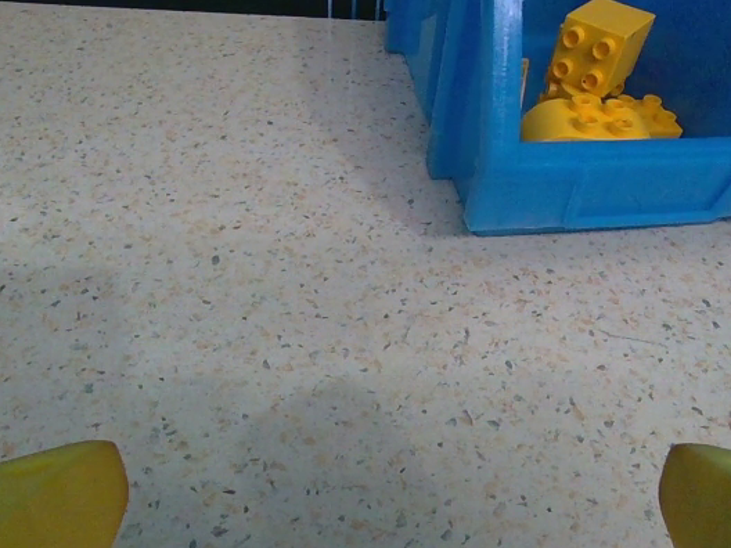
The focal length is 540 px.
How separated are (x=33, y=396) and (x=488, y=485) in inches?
6.04

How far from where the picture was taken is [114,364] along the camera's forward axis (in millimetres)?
193

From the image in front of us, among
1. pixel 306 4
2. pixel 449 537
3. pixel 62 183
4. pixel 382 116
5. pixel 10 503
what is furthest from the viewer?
pixel 306 4

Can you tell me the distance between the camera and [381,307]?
0.217 metres

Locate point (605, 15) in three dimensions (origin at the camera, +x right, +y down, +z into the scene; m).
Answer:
(0.119, -0.128, 0.261)

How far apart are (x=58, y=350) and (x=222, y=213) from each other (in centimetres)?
8.8

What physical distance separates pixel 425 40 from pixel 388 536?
0.236 m

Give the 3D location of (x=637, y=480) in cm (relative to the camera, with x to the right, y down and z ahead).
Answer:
(9.0, 6.8, 17.3)

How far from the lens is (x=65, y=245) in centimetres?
23.0

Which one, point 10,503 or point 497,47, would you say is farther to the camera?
point 497,47

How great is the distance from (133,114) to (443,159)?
0.566ft

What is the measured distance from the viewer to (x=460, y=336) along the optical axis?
209mm

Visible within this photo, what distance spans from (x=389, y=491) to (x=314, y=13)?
0.372 m

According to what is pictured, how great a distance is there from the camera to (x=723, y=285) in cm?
23.5

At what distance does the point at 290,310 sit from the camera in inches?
8.40

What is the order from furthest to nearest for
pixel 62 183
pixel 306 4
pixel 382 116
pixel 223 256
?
pixel 306 4 > pixel 382 116 > pixel 62 183 > pixel 223 256

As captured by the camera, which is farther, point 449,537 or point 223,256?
point 223,256

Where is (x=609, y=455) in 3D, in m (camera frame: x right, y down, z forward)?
(0.083, 0.062, 0.179)

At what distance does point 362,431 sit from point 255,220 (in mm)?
112

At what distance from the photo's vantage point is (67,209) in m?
0.245

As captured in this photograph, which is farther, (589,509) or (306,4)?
(306,4)

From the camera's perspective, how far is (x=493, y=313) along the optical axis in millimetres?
217

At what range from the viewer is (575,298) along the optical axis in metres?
0.226
